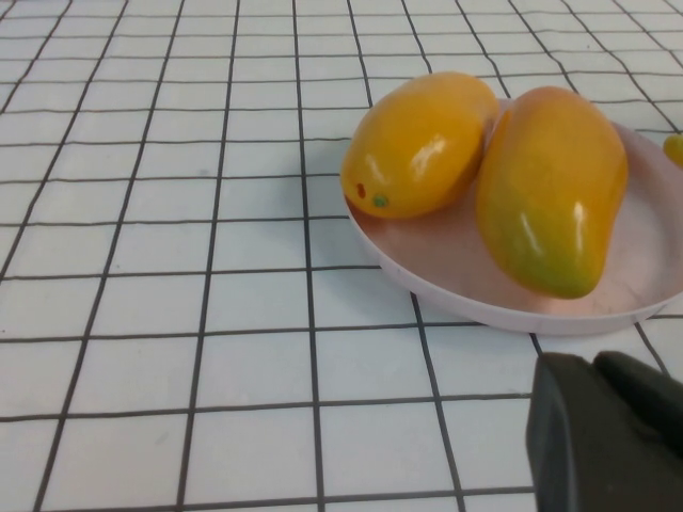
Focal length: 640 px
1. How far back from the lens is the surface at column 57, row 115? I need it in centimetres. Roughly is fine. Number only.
43
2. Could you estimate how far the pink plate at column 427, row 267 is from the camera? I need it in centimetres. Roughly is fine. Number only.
31
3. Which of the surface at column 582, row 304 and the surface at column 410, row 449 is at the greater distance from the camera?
surface at column 582, row 304
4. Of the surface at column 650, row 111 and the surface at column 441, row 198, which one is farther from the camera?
surface at column 650, row 111
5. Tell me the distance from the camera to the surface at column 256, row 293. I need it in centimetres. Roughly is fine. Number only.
30
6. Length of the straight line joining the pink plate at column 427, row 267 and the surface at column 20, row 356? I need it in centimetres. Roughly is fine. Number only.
19
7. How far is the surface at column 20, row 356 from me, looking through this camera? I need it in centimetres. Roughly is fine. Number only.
27
